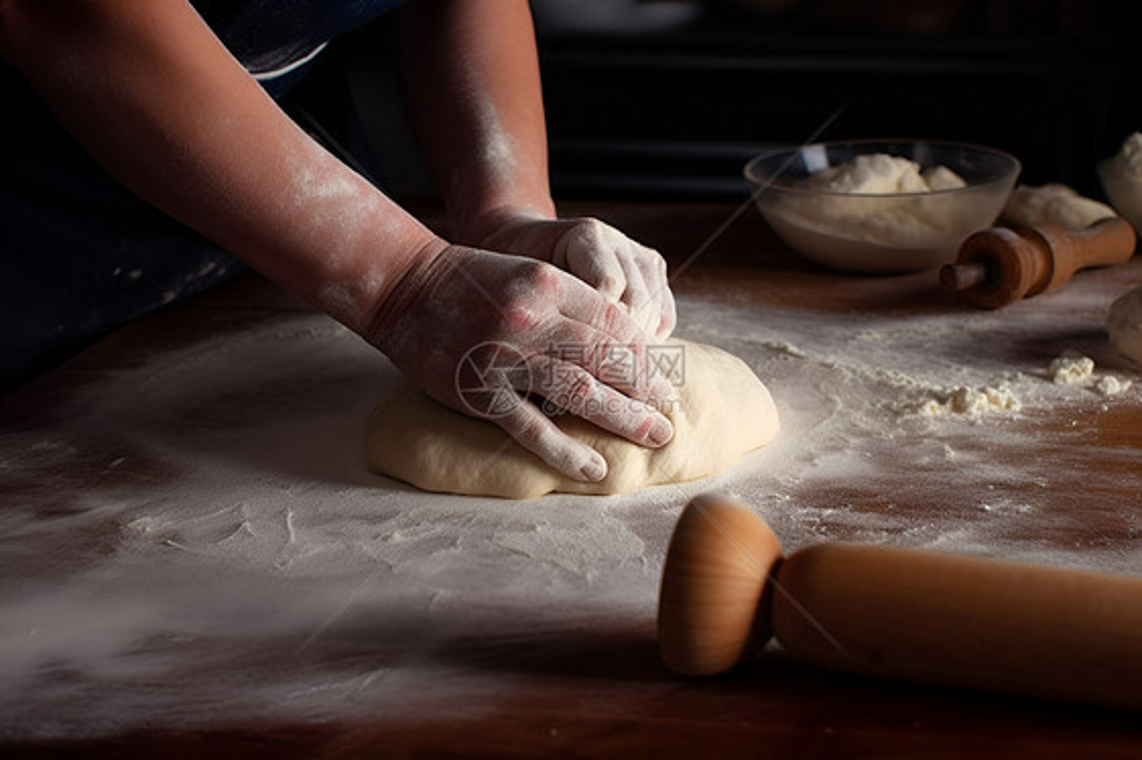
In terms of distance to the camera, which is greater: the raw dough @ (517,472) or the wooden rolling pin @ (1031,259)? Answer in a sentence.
As for the raw dough @ (517,472) and the wooden rolling pin @ (1031,259), the farther away is the wooden rolling pin.
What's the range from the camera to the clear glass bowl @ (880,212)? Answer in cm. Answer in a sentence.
The clear glass bowl @ (880,212) is at a depth of 126.1 cm.
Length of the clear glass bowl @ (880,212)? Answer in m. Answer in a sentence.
The true length of the clear glass bowl @ (880,212), not its pixel size, is 0.171 m.
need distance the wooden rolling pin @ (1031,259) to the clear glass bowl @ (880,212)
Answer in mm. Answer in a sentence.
Taking depth into account, the wooden rolling pin @ (1031,259) and the clear glass bowl @ (880,212) are 118 mm apart.
